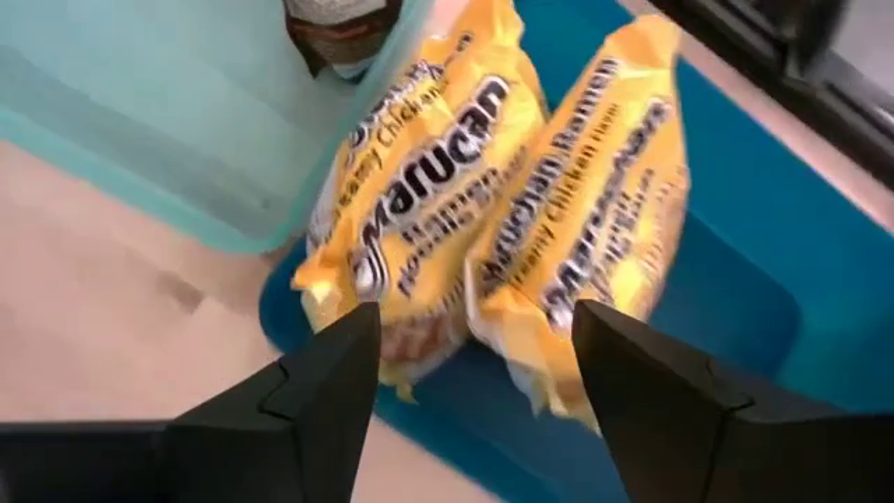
Q1. right shift needed to reach the blue bin at x=777, y=299? (Y/N)
A1. Y

Q2. For alignment with the yellow ramen pack at x=433, y=151, would you move the gripper left or right?
A2. left

Q3. Would the hand remain short of the yellow ramen pack at x=433, y=151 following a 3 inches forward move along its axis? (Y/N)
A3. N

Q4. how far in front of the tool tip is the blue bin at x=777, y=299, along the approach
I need it in inches. Digits only.
A4. 5.6

